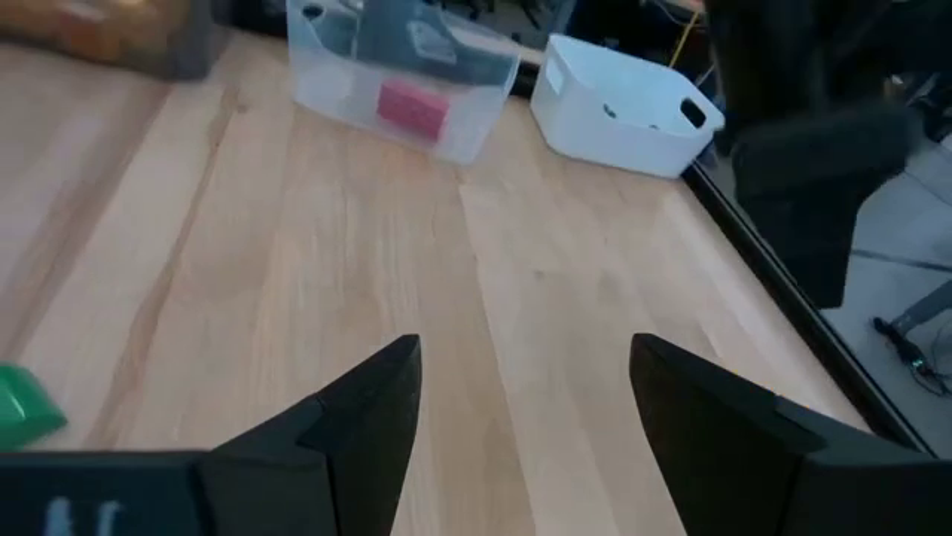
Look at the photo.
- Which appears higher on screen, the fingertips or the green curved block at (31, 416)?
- The fingertips.
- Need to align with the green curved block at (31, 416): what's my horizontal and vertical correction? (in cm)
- 17.5cm to the left, then 5.6cm down.
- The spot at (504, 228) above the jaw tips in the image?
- Yes.
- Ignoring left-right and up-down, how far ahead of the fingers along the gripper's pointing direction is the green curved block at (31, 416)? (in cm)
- 5.0cm.
